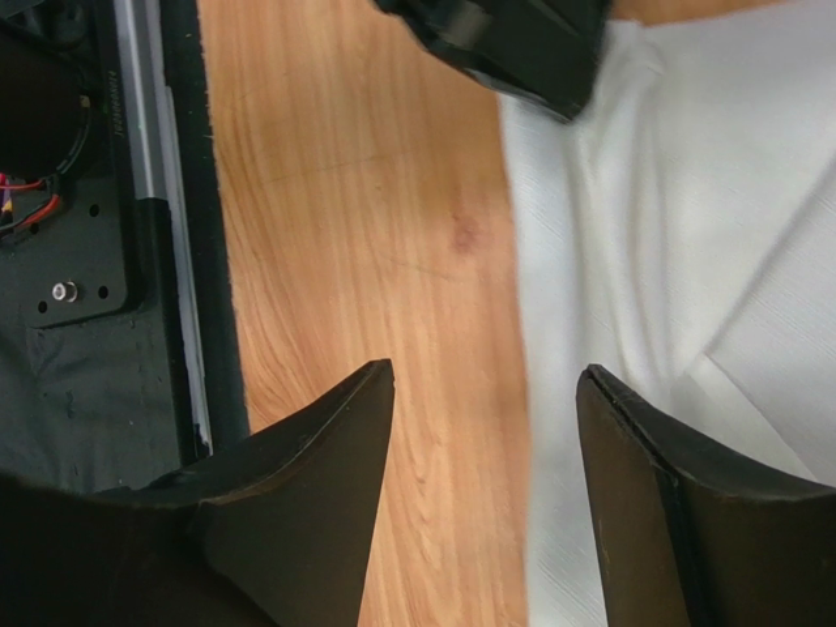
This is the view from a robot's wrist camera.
Advance the TCP 2.8 centimetres along its approach direction: would it remain short of the cloth at pixel <783, 201>? Return a boolean. True
Exercise: find the lateral displacement from the fingertips to the cloth at pixel <783, 201>. I need it in centimeters. 10.2 centimetres right
